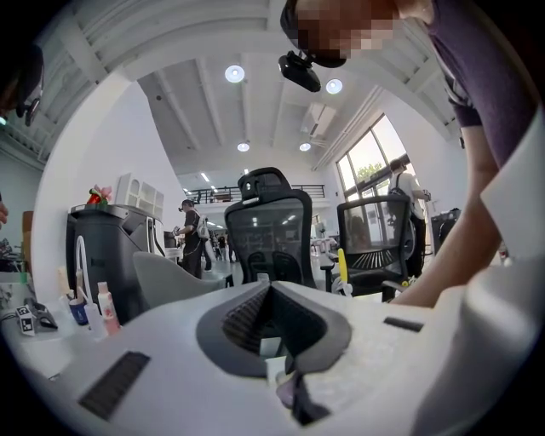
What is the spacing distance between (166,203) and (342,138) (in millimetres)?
6197

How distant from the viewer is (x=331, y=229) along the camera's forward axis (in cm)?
602.0

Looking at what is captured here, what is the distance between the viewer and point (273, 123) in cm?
486.2

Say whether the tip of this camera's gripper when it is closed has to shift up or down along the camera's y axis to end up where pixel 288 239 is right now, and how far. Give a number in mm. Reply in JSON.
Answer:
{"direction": "down", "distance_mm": 44}

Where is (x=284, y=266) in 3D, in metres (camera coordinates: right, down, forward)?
(0.063, 0.243, 0.622)

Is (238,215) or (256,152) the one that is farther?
(256,152)

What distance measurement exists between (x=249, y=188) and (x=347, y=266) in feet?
2.47

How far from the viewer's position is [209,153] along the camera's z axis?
5.48 m

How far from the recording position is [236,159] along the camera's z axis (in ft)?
18.93

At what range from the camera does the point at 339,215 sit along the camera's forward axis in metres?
0.68

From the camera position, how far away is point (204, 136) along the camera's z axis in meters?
4.88

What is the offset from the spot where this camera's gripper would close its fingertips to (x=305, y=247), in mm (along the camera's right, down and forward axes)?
(138, 74, 443)

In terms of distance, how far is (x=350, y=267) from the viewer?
2.360ft

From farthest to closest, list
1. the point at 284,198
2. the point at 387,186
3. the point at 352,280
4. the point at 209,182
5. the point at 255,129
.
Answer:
the point at 209,182 → the point at 255,129 → the point at 387,186 → the point at 352,280 → the point at 284,198

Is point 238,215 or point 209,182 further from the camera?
point 209,182

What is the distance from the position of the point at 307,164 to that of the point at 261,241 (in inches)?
264.53

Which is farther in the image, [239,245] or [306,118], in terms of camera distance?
[306,118]

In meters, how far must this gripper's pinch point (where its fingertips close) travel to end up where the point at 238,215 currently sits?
0.60

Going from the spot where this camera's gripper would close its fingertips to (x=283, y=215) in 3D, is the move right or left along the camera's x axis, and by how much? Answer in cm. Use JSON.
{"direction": "right", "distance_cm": 4.1}

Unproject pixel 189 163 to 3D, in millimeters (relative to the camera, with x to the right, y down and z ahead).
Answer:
(-4035, -2725, 5350)

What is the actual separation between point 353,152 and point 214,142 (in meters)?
6.36

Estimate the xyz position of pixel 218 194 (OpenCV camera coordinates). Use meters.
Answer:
(-2.503, -1.129, 5.662)

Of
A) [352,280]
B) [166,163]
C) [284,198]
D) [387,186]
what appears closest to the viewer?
[284,198]

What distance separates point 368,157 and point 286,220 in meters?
5.44

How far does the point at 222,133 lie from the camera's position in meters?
4.99

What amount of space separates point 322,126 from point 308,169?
236.4cm

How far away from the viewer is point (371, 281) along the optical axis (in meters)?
0.63
